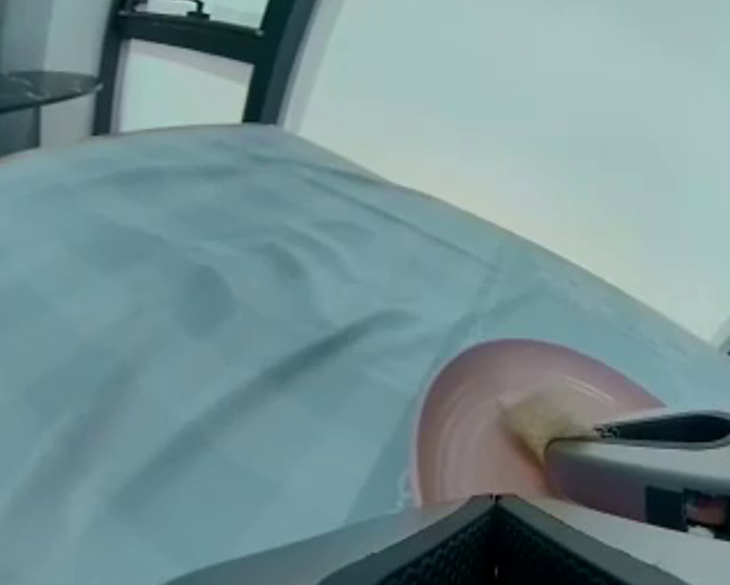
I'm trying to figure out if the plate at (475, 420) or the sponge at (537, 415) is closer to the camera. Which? the sponge
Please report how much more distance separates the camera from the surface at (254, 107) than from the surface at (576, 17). about 0.424 m
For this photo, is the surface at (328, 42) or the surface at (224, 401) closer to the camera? the surface at (224, 401)
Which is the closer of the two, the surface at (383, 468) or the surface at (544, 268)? the surface at (383, 468)
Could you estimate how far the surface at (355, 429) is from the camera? about 0.193 m
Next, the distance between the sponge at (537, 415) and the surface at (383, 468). about 0.087 m
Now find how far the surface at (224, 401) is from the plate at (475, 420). about 0.148 m
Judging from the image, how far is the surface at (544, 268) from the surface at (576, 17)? about 0.706 m
